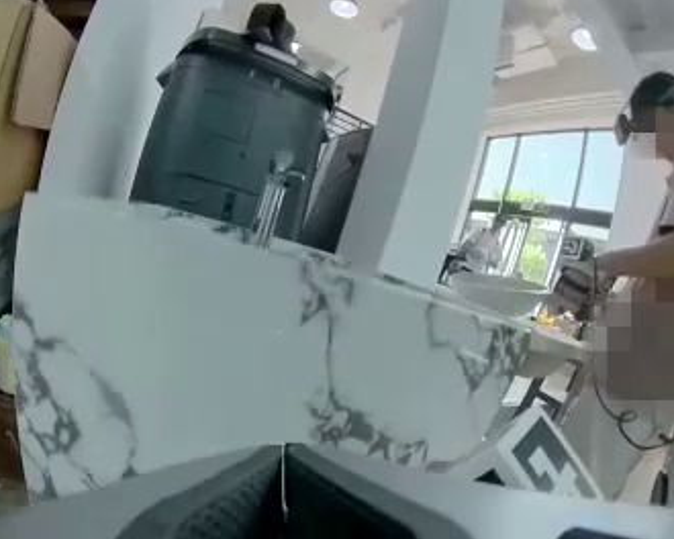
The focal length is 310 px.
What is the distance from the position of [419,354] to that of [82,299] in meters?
0.238

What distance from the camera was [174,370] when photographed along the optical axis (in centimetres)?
15.8

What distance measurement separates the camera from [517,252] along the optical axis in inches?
245.35

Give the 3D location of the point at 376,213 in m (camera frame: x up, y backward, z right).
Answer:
(0.150, -0.826, 0.107)

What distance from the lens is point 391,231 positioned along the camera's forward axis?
0.751 metres

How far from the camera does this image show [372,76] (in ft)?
19.548

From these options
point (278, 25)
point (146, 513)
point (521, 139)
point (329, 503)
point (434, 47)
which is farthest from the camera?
point (521, 139)

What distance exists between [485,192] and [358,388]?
25.343 ft

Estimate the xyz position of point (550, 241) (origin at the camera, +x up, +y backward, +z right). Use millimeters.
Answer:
(613, -5762, 4293)

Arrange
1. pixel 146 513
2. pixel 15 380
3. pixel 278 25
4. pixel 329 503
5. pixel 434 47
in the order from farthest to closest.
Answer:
1. pixel 278 25
2. pixel 434 47
3. pixel 15 380
4. pixel 329 503
5. pixel 146 513

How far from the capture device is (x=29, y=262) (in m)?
0.111

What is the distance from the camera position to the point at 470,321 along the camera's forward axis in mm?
264

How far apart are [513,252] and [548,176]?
1.733 m

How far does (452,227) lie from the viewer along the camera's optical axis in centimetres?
83.2

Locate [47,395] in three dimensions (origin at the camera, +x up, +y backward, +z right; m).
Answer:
(-0.072, -0.123, -0.169)

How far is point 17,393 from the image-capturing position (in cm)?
11.3

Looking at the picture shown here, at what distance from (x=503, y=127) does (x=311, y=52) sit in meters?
4.425

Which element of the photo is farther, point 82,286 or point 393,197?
point 393,197

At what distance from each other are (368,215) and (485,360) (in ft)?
2.008

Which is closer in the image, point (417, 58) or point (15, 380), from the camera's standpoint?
point (15, 380)

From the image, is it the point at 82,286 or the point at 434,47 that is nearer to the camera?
the point at 82,286

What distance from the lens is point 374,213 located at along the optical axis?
2.722 feet

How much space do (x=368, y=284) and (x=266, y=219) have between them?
0.374 meters
